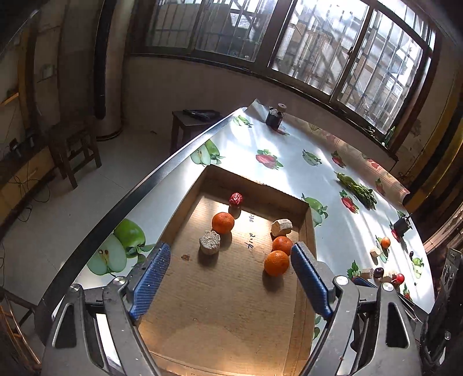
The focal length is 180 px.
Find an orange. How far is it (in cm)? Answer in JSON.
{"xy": [277, 261], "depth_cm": 21.5}
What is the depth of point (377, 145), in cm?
101.6
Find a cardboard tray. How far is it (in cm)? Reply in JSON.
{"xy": [217, 316], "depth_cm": 17.5}
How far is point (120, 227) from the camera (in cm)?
19.6
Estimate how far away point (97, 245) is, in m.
0.176
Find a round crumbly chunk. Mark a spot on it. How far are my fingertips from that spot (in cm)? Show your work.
Where the fingertips would meet: pixel (230, 241), depth ≈ 13.1 cm
Round crumbly chunk: pixel (209, 242), depth ≈ 22.1 cm
Forward = object depth - fingertip depth = 22.1 - 13.1 = 9.0 cm
Right of the fingertips ≈ -2.7 cm
Down from the fingertips ≈ 2.6 cm
Straight-line distance = √(forward² + right² + down²) = √(9.0² + (-2.7)² + 2.6²) = 9.7 cm
